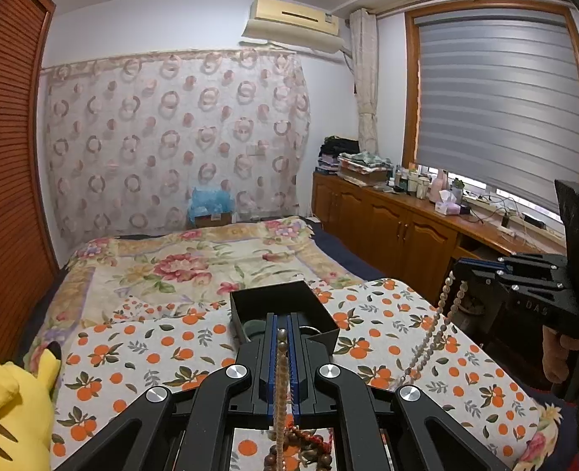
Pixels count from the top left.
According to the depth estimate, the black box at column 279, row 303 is 0.42 m from the camera.
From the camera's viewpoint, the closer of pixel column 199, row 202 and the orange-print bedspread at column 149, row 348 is the orange-print bedspread at column 149, row 348.
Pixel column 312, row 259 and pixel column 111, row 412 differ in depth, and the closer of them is pixel column 111, row 412.
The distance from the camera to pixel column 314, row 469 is 0.19 m.
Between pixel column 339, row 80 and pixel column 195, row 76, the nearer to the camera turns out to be pixel column 195, row 76.
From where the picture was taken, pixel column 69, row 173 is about 1.45 m away.
